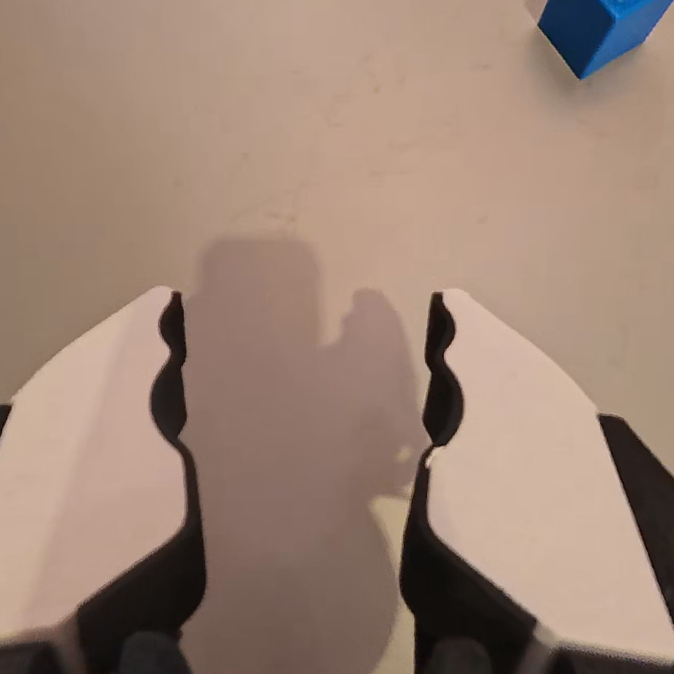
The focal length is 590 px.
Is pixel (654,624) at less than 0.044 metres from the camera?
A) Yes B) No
B
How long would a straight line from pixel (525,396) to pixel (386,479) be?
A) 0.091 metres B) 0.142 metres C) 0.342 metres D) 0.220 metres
B
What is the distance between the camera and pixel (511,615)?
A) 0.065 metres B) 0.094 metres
A
